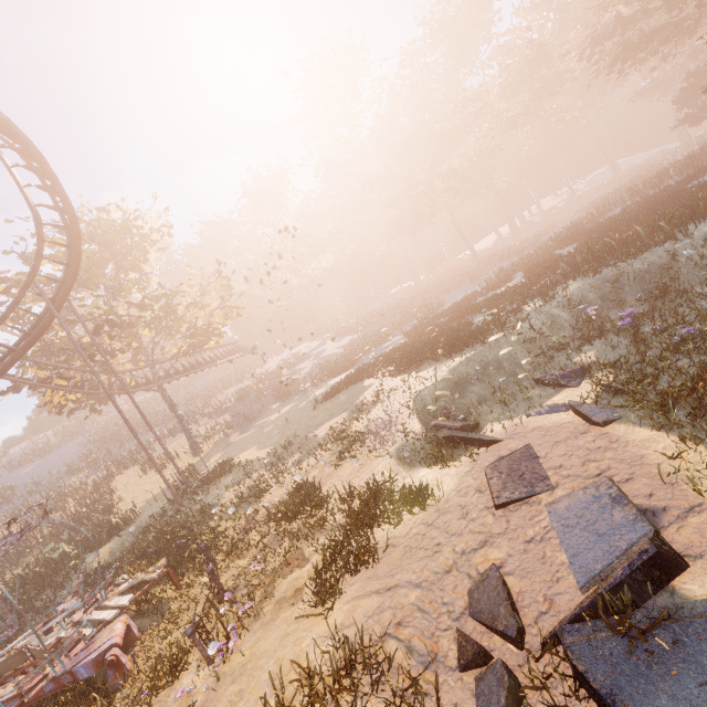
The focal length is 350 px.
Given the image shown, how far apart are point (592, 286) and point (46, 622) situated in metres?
22.2

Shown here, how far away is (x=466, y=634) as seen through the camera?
4477 millimetres

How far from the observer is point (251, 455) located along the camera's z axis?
748 inches

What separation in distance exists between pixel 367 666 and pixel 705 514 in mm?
4605

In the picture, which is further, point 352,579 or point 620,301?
point 620,301

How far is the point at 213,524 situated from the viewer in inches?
489

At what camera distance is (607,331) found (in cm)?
1095

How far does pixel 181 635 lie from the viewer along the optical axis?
25.1 feet

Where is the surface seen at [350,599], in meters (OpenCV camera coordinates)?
(-0.05, 4.17, 6.00)

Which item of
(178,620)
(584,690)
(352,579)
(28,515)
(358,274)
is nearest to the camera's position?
(584,690)

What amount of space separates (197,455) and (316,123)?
2194 inches

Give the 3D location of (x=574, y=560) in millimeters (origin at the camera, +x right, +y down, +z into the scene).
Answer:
(2954, 2763, 4715)

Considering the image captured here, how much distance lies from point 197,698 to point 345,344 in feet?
118

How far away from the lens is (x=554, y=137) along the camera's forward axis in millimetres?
66250

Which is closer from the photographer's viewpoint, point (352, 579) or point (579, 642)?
point (579, 642)

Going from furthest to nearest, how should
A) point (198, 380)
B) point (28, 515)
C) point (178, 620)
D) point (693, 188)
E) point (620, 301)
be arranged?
point (198, 380) > point (693, 188) > point (620, 301) > point (178, 620) > point (28, 515)

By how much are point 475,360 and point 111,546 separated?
19359 millimetres

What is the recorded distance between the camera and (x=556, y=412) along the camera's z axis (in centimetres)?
830

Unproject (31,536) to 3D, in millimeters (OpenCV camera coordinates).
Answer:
(-24780, 14069, 27203)

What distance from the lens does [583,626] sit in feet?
11.9

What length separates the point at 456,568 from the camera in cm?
570

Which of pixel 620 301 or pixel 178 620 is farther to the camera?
pixel 620 301

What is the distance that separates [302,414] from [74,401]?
57.8 ft
